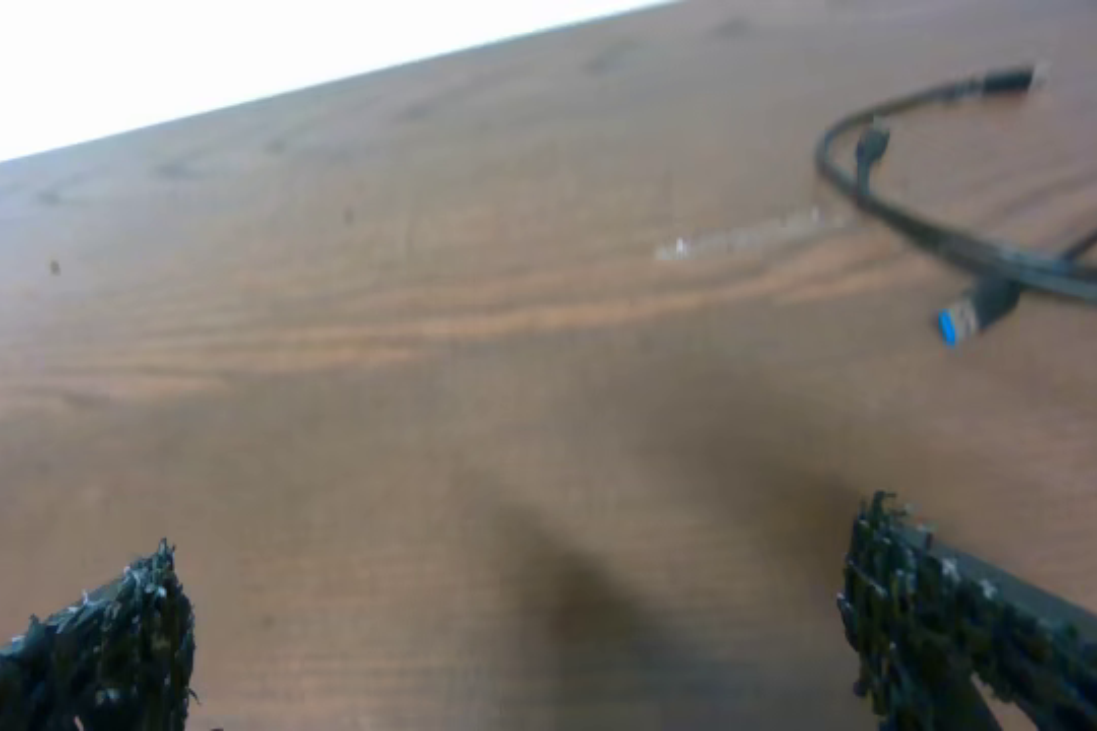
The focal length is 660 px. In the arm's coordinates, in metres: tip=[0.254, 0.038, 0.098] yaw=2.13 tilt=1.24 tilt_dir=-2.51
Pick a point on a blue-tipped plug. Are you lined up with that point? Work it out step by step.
Blue-tipped plug: at (990, 301)
Spot straight below the gripper: below the image
Gap right in the image ≈ 0.164 m
Gap up in the image ≈ 0.144 m
Image right, in the arm's axes = (cos(yaw), sin(yaw)) = (cos(2.13), sin(2.13)) = (-0.531, 0.848)
Image up, in the arm's axes = (-sin(yaw), cos(yaw)) = (-0.848, -0.531)
Move = gap right × image right + gap up × image up = 0.164 × (-0.531, 0.848) + 0.144 × (-0.848, -0.531) = (-0.209, 0.063) m
New position = tip + move = (0.254, 0.038) + (-0.209, 0.063) = (0.045, 0.101) m
Length of the move = √((-0.209)² + 0.063²) = 0.218 m
Lined up (within 0.02 m)? 0.218 ≥ 0.02, so no
